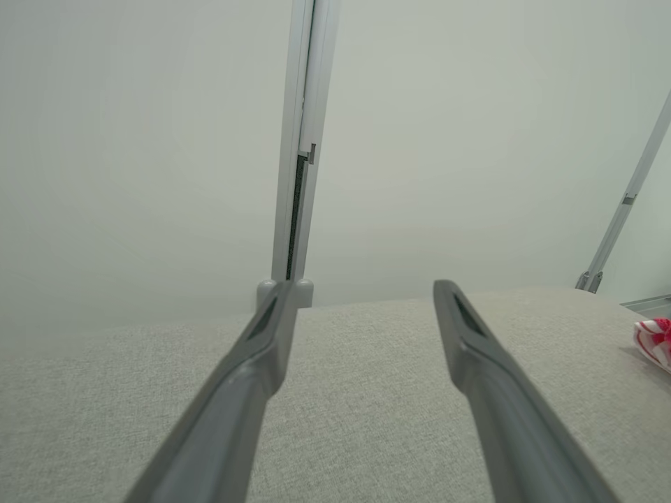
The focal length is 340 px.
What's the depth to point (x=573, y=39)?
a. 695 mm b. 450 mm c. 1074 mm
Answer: a. 695 mm
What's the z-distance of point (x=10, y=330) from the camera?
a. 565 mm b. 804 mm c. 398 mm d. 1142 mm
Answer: a. 565 mm
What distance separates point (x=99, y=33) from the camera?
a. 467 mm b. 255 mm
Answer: a. 467 mm
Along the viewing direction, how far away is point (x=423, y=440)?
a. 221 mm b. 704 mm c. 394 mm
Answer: a. 221 mm
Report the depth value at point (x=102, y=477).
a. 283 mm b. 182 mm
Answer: b. 182 mm
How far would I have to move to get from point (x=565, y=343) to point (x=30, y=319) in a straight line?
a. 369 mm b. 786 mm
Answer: b. 786 mm
